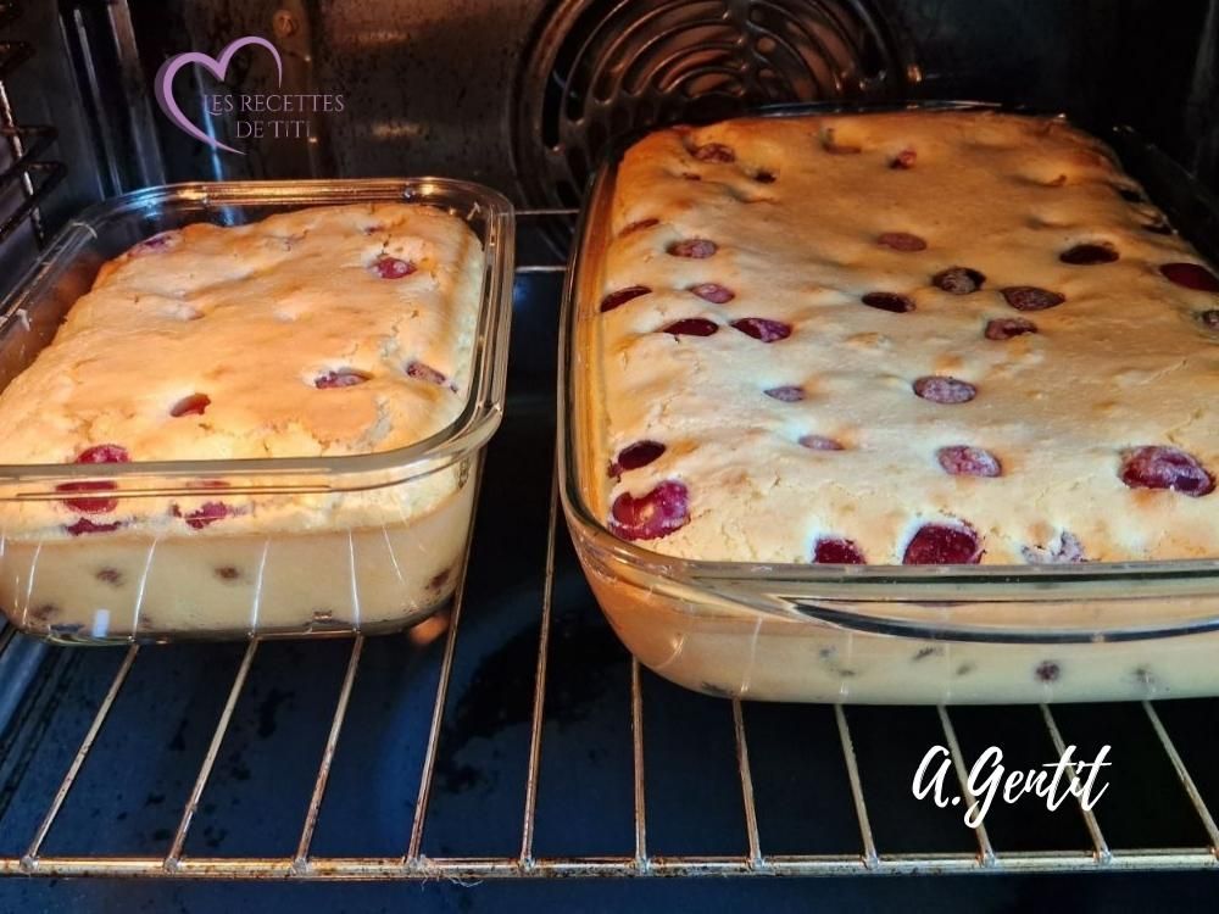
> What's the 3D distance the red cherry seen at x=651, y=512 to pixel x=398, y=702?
11.1 centimetres
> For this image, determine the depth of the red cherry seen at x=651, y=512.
47.3 centimetres
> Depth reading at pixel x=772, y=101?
63.0 centimetres
